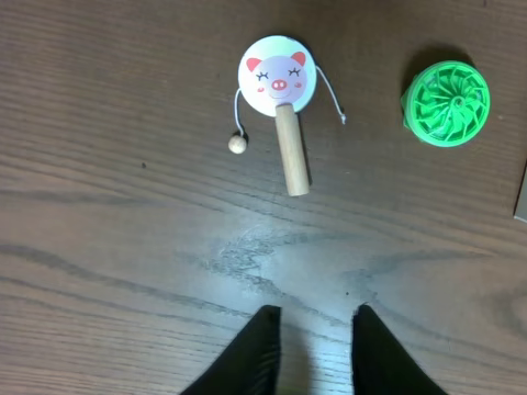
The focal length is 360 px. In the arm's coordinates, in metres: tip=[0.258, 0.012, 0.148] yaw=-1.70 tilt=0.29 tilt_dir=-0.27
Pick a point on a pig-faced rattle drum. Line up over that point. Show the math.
Pig-faced rattle drum: at (279, 69)
Going straight down, the gripper lands at: (299, 206)
Error right in the picture ≈ -0.014 m
Error up in the picture ≈ 0.091 m
Picture right, in the arm's axes = (cos(yaw), sin(yaw)) = (cos(-1.70), sin(-1.70)) = (-0.129, -0.992)
Picture up, in the arm's axes = (-sin(yaw), cos(yaw)) = (0.992, -0.129)
Move = error right · picture right + error up · picture up = -0.014 · (-0.129, -0.992) + 0.091 · (0.992, -0.129) = (0.092, 0.002) m
New position = tip + move = (0.258, 0.012) + (0.092, 0.002) = (0.350, 0.014) m
Distance to move = √(0.092² + 0.002²) = 0.092 m
Already lined up (within 0.02 m)? 0.092 ≥ 0.02, so no
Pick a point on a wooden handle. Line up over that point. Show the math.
Wooden handle: at (287, 116)
Going straight down, the gripper lands at: (299, 206)
Error right in the picture ≈ -0.009 m
Error up in the picture ≈ 0.061 m
Picture right, in the arm's axes = (cos(yaw), sin(yaw)) = (cos(-1.70), sin(-1.70)) = (-0.129, -0.992)
Picture up, in the arm's axes = (-sin(yaw), cos(yaw)) = (0.992, -0.129)
Move = error right · picture right + error up · picture up = -0.009 · (-0.129, -0.992) + 0.061 · (0.992, -0.129) = (0.062, 0.001) m
New position = tip + move = (0.258, 0.012) + (0.062, 0.001) = (0.320, 0.013) m
Distance to move = √(0.062² + 0.001²) = 0.062 m
Already lined up (within 0.02 m)? 0.062 ≥ 0.02, so no
